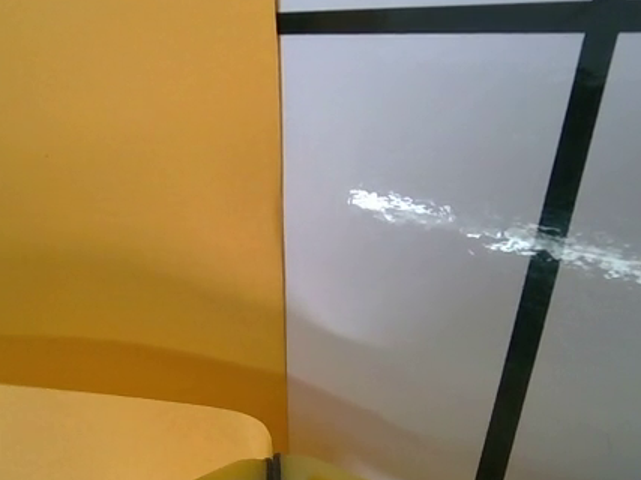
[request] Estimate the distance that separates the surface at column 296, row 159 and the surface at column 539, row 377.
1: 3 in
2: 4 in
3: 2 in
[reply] 3
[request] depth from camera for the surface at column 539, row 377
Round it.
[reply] 3 in
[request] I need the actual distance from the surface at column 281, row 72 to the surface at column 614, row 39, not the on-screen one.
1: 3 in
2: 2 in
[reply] 2
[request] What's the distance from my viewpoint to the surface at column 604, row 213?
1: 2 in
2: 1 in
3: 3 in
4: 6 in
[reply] 3
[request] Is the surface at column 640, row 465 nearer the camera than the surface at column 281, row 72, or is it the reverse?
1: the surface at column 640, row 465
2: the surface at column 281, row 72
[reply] 1
